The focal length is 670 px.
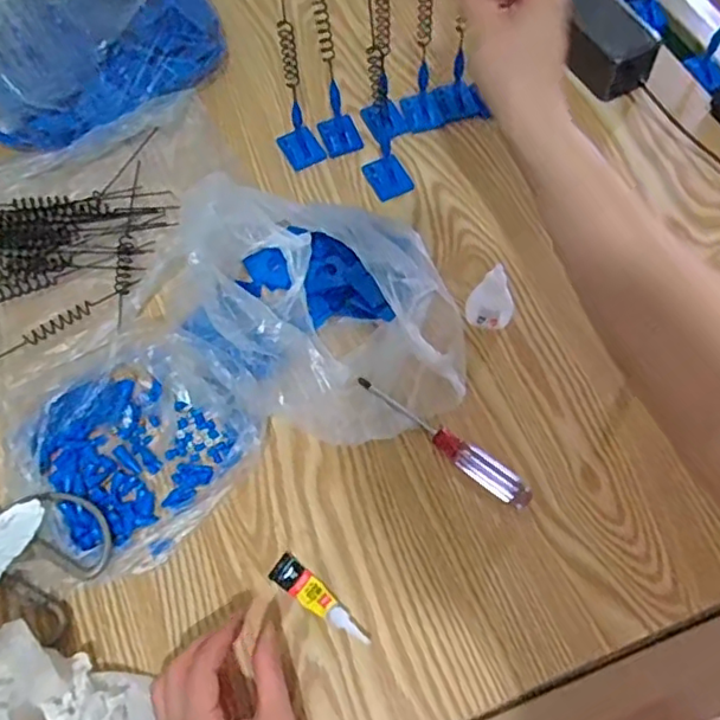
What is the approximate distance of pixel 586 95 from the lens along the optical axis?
2.113 feet

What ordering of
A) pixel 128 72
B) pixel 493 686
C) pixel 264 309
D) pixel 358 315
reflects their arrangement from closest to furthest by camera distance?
1. pixel 493 686
2. pixel 264 309
3. pixel 358 315
4. pixel 128 72

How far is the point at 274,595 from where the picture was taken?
17.98 inches

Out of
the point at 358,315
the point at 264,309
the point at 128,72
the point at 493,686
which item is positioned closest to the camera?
the point at 493,686

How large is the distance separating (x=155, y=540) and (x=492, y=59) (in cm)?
38.6

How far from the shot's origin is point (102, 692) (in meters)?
0.415

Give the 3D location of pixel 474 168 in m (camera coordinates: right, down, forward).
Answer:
(0.105, -0.175, 0.614)

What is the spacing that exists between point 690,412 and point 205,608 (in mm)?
332

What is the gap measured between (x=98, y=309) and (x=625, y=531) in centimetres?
45.0

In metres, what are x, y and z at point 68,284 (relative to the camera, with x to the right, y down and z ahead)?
(-0.256, -0.066, 0.588)

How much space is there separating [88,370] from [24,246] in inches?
7.44

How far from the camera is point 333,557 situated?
1.529 ft

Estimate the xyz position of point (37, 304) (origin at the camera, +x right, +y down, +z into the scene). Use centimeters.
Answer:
(-28.0, -4.8, 58.2)

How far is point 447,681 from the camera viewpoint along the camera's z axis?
0.428 meters

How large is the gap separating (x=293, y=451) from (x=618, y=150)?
0.407 metres

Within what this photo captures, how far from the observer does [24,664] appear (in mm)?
394

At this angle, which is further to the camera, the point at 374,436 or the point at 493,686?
the point at 374,436

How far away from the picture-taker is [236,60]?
702 mm

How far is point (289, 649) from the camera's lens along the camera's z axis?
0.441 metres

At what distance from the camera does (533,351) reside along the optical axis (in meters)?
0.531

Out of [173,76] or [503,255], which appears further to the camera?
[173,76]

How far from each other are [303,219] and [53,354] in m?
0.240

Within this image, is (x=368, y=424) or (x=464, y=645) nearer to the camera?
(x=464, y=645)
